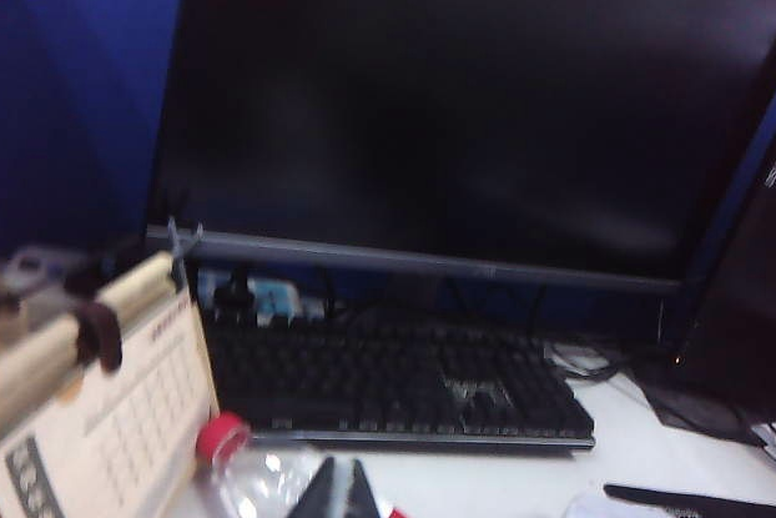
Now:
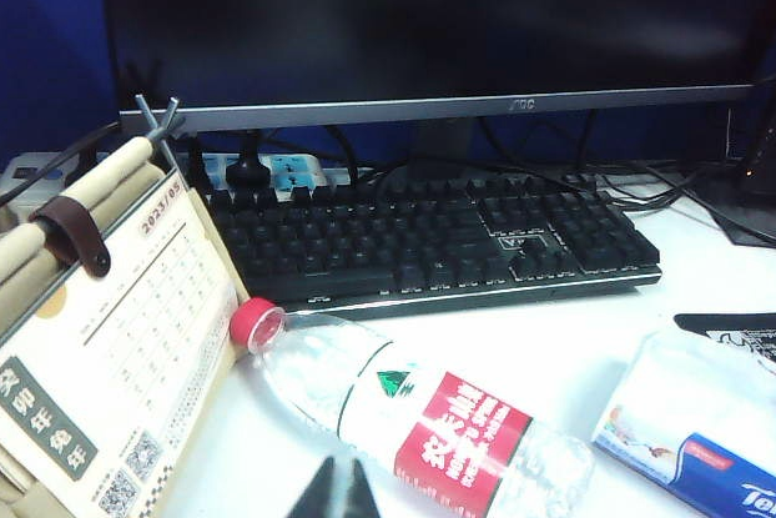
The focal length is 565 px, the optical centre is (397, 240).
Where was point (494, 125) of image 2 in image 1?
[459, 283]
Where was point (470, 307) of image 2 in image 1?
[420, 451]
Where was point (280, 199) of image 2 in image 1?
[260, 323]
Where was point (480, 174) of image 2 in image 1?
[442, 325]
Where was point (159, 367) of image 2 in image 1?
[135, 467]
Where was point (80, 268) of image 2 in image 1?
[98, 366]
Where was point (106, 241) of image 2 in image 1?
[123, 344]
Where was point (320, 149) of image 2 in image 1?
[302, 281]
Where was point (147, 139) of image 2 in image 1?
[170, 255]
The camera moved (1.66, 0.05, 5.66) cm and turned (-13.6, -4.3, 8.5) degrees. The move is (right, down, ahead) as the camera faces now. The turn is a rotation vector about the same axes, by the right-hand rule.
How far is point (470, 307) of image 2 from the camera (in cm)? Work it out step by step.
Match in image 1: (420, 451)
Lens distortion: small
Corrected for the turn = (420, 451) rotated by (13.6, 4.3, -8.5) degrees = (480, 301)
Shift in x = 480 − 470 = 10 px
Pixels from centre = 480 − 397 = 83 px
Depth = (focal length × move right − pixels from centre × move ahead) / shift = (565 × 1.66 − 83 × 5.66) / 10 = (937.9 − 469.78) / 10 = 468.12 / 10 = 46.8 cm
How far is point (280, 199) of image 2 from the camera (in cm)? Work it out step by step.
Match in image 1: (260, 323)
Lens distortion: small
Corrected for the turn = (260, 323) rotated by (13.6, 4.3, -8.5) degrees = (309, 204)
Shift in x = 309 − 280 = 29 px
Pixels from centre = 309 − 397 = -88 px
Depth = (focal length × move right − pixels from centre × move ahead) / shift = (565 × 1.66 − (-88) × 5.66) / 29 = (937.9 − (-498.08)) / 29 = 1435.98 / 29 = 49.5 cm
